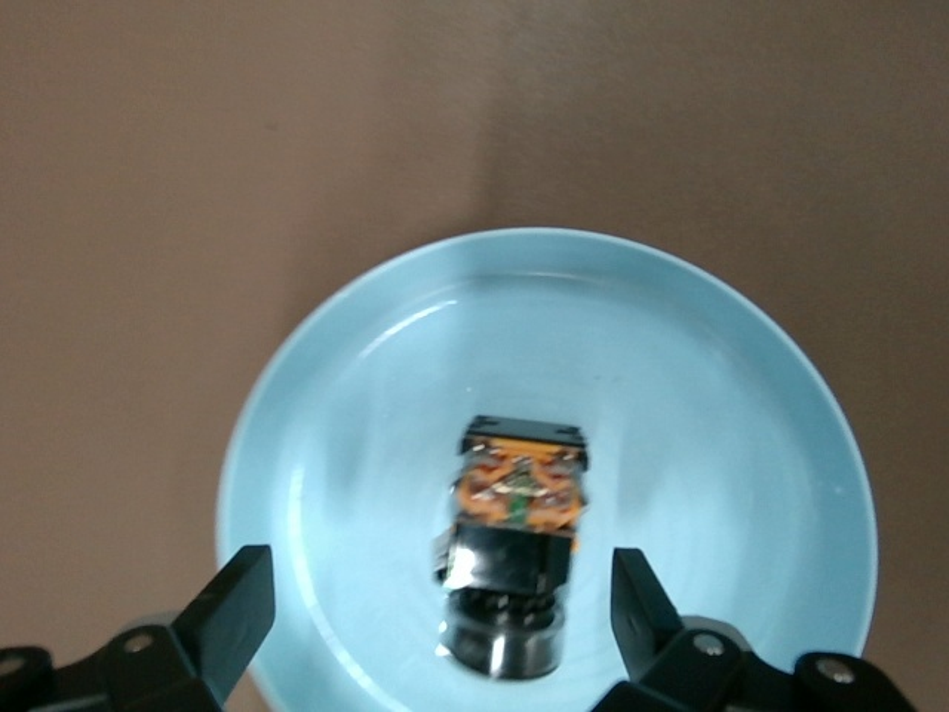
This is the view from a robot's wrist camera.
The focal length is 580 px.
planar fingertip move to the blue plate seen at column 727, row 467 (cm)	right 8.4, up 3.1
